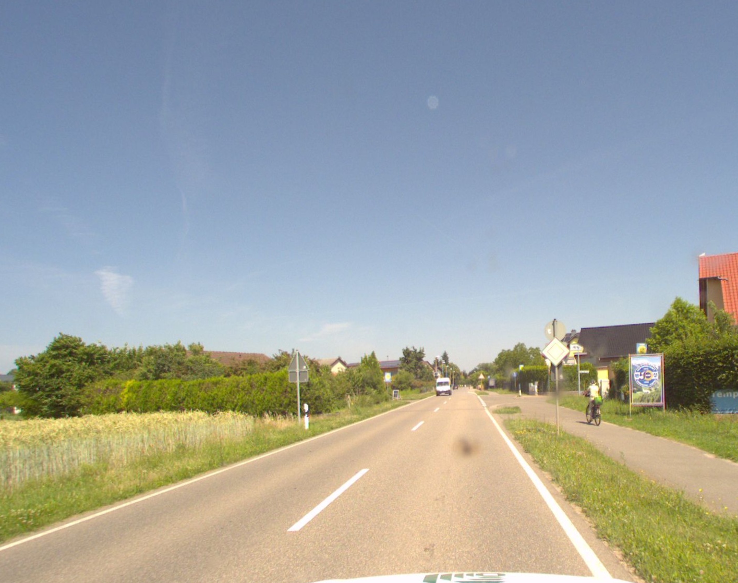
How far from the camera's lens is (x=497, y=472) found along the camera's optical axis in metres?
8.13

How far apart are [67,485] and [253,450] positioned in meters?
4.23

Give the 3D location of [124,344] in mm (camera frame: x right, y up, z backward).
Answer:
(-20558, -4997, -47887)

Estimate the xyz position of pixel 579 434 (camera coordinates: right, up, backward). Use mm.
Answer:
(6940, -4581, -15301)

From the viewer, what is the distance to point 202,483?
903 cm

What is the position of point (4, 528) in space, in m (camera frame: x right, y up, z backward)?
(-4.19, -2.78, -6.36)

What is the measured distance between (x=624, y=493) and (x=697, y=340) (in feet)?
70.9

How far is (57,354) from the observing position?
4559 centimetres

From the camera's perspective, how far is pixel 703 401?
18.5 metres

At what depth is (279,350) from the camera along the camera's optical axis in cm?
3756

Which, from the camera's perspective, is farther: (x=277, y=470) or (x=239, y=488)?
(x=277, y=470)

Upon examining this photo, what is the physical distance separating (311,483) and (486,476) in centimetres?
282

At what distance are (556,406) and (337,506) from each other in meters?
26.0

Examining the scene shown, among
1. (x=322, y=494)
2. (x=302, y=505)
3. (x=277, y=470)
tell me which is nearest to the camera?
(x=302, y=505)

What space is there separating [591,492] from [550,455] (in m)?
3.10

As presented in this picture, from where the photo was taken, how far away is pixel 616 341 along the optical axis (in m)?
57.7

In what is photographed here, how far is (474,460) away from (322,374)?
27000 mm

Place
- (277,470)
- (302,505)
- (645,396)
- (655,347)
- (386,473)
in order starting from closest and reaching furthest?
1. (302,505)
2. (386,473)
3. (277,470)
4. (645,396)
5. (655,347)

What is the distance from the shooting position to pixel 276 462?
11.1 metres

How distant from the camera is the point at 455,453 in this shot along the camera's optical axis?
10.6 metres

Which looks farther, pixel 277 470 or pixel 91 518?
pixel 277 470

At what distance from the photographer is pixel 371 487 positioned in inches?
286

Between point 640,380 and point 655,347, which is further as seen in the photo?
point 655,347
